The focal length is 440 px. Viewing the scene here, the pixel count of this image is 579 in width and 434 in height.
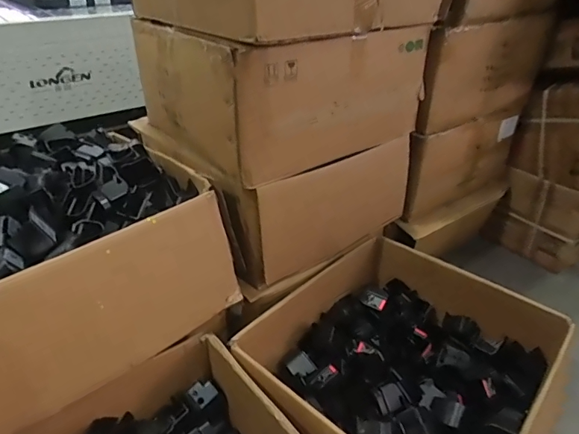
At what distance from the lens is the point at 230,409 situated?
1.01 m

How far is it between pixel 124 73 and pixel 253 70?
71.42 inches

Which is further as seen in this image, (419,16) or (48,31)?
(48,31)

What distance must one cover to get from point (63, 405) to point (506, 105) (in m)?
1.45

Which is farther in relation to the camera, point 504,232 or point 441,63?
point 504,232

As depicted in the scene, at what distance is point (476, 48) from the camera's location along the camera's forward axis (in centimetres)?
118.2

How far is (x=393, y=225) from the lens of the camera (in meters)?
1.42

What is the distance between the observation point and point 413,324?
1.27 metres

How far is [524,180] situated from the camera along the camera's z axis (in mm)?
1610

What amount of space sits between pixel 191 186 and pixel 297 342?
0.52 meters

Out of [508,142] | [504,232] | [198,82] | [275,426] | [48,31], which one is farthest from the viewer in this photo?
[48,31]

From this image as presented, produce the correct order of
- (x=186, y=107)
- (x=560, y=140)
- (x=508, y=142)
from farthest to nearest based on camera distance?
(x=508, y=142)
(x=560, y=140)
(x=186, y=107)

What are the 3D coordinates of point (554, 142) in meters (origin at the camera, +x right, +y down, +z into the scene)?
(0.883, -0.250, 1.471)

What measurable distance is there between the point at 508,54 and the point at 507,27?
0.281 feet

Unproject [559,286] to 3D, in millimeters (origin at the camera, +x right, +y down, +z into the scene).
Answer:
(1008, 261, 1649)

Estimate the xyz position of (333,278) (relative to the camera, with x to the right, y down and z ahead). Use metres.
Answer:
(0.124, 0.174, 1.250)

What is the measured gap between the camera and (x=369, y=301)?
4.197 feet

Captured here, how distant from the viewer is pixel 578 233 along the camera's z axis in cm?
165.0

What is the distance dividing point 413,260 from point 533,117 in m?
0.73

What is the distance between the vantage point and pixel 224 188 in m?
0.98

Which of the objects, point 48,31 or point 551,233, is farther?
point 48,31

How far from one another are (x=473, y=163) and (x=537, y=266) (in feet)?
1.85

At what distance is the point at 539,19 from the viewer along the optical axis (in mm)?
1256
